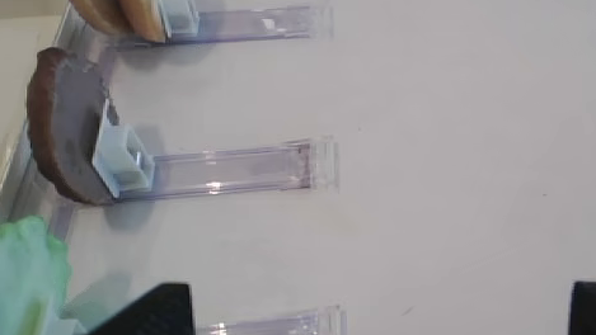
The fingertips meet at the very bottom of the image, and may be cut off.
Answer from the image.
If we only count the gripper's forward direction, how far is the lettuce at (17, 291) from the fingertips? Tell me briefly. 14.4 centimetres ahead.
Is the lettuce at (17, 291) right of the gripper or left of it? Tell me briefly. Left, judging by the image.
